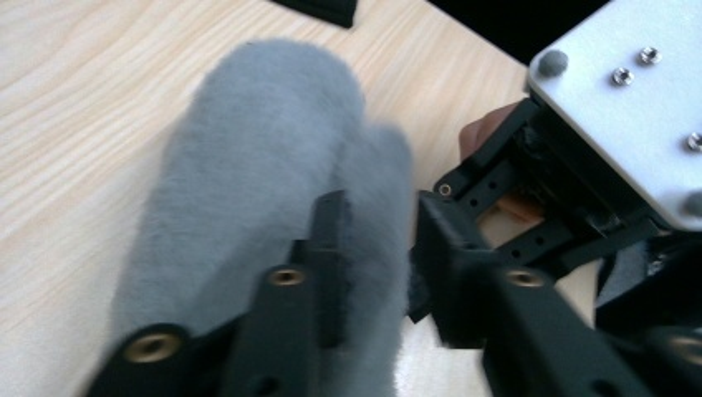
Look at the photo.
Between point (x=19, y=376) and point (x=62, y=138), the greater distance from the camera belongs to point (x=62, y=138).
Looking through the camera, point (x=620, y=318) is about 14 inches away.
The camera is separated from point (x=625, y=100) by 4 inches.
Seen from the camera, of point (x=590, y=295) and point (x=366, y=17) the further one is point (x=366, y=17).
